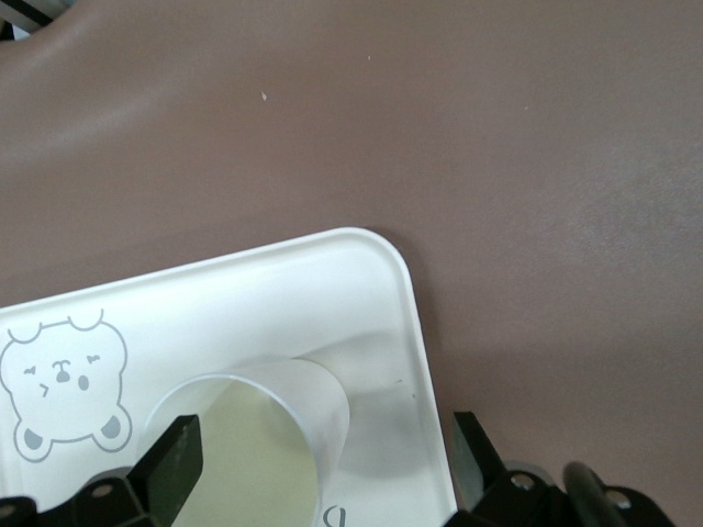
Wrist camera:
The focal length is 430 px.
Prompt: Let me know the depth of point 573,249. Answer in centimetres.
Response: 20.9 cm

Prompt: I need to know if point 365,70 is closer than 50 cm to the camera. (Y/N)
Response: Y

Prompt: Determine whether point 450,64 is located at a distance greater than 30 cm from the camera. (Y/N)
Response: N

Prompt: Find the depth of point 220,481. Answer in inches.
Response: 7.6 in

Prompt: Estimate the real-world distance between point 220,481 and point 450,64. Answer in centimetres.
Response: 23.7 cm

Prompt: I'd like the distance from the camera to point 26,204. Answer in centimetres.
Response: 28.6 cm

